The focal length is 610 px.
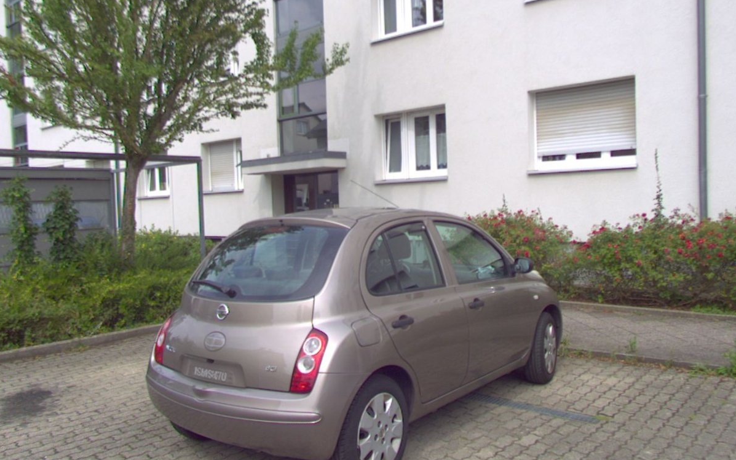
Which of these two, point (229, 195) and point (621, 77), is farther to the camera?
point (229, 195)

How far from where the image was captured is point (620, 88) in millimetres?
9637

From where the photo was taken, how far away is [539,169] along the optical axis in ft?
34.7

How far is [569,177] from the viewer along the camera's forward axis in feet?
32.7

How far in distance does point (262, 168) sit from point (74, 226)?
231 inches

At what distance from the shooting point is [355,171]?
1288 centimetres

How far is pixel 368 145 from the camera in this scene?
1265cm

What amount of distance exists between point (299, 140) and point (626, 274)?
9470 mm

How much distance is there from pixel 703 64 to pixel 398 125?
584cm

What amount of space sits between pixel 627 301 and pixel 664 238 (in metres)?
1.01

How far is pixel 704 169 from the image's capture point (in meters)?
8.70

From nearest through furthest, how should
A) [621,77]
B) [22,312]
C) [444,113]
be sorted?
[22,312], [621,77], [444,113]

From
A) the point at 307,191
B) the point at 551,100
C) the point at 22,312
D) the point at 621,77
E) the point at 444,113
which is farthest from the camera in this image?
the point at 307,191

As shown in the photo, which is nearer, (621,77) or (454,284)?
(454,284)

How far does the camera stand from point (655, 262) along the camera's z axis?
7.50 meters

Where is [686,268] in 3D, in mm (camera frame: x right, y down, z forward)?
(3855, 450, 7488)

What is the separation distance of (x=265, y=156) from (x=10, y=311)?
27.6 ft

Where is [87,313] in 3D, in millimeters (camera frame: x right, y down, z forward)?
(-3482, 1008, 7596)

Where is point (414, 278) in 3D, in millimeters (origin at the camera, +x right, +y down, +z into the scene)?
(290, 293, 3848)

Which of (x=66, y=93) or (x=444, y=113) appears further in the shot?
(x=444, y=113)

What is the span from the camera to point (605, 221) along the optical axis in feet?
31.6

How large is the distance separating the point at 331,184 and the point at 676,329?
1071 centimetres

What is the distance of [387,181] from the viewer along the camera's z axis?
12760 millimetres
